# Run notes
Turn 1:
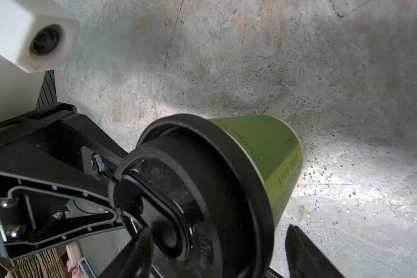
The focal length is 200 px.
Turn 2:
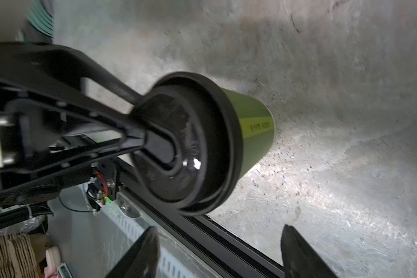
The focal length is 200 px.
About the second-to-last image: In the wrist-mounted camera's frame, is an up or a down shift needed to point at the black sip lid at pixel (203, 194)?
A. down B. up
B. up
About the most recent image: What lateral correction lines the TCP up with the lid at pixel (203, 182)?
Left 0.007 m
